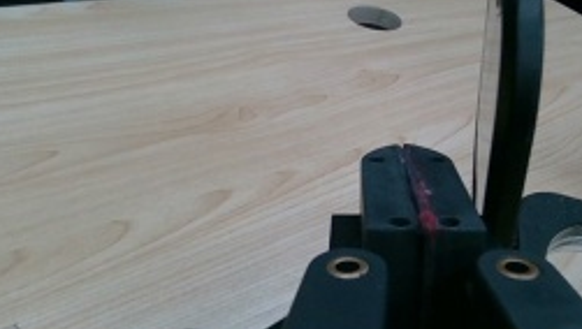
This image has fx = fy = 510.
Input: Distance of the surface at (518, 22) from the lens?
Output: Roughly 7.9 cm.
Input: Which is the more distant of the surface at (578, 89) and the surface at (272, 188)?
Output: The surface at (578, 89).
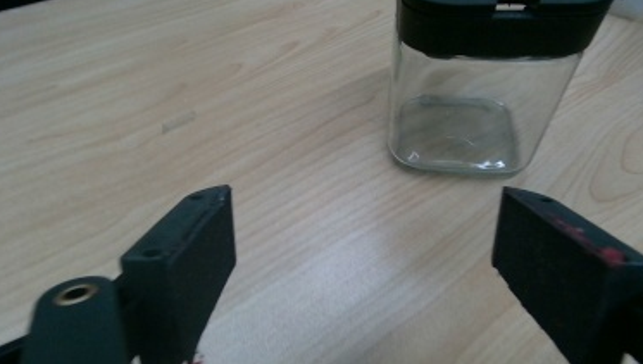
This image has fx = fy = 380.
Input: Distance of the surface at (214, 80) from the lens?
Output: Roughly 26.2 cm.
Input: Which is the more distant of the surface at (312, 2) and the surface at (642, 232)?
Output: The surface at (312, 2).
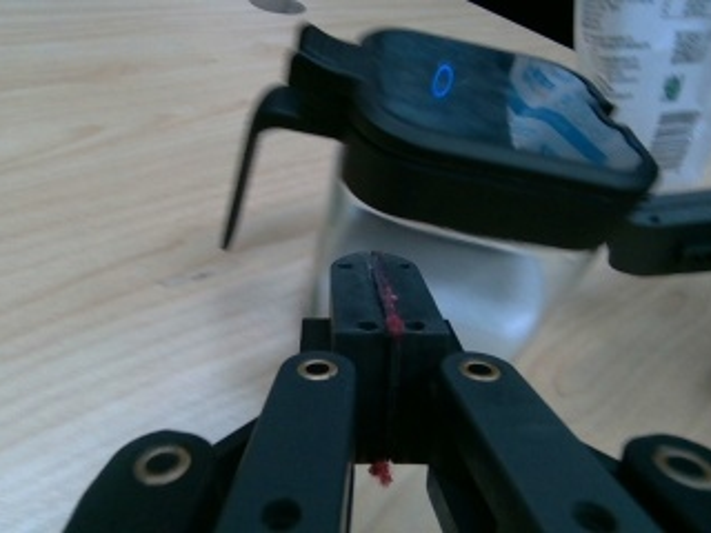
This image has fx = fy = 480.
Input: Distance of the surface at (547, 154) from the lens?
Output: Roughly 11.1 cm.
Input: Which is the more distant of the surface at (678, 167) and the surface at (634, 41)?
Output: The surface at (678, 167).
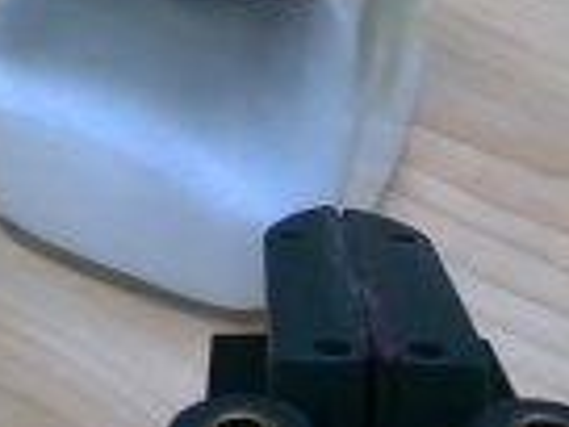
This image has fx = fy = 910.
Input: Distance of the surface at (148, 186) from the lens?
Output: Roughly 13.9 cm.
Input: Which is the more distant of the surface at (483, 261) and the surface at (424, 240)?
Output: The surface at (483, 261).
